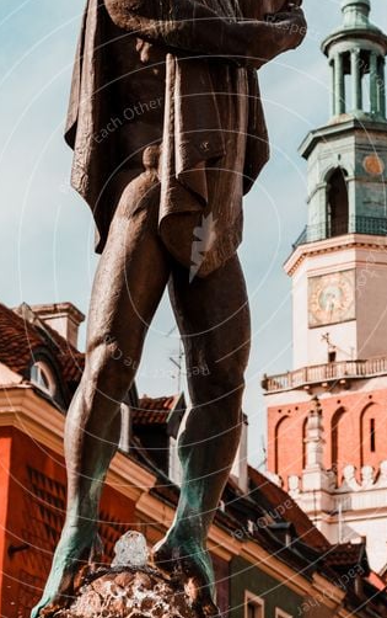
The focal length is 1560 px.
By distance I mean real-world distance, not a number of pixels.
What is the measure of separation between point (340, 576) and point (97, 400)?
99.6 ft

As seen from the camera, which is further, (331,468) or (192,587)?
(331,468)

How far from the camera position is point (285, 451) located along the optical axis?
262 ft

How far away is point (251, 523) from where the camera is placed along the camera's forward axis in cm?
2901

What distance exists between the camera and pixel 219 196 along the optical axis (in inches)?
231

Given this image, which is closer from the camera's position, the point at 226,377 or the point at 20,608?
the point at 226,377

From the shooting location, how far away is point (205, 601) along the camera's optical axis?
5.48 metres

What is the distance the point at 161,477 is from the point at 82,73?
1825cm

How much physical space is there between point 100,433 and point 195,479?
417 mm

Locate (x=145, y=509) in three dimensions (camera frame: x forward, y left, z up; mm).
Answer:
(23013, 705, -2936)

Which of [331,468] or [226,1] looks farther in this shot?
[331,468]

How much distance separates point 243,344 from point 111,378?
56 centimetres

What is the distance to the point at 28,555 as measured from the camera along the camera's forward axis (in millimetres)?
19820

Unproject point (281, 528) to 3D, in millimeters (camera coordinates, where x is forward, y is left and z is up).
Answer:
(31731, -1795, -4448)

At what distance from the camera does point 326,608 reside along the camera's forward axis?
109 ft

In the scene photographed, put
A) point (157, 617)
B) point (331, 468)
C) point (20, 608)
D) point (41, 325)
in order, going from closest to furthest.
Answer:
point (157, 617), point (20, 608), point (41, 325), point (331, 468)

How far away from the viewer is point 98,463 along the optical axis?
5657mm

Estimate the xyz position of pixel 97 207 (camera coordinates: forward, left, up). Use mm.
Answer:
(5996, 369, 390)

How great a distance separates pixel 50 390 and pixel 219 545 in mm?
5287

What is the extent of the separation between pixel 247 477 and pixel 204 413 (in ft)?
96.6

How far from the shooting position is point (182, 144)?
5.69m

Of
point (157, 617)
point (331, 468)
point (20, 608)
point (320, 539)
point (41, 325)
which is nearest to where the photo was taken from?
point (157, 617)

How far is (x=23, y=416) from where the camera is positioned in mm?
20463
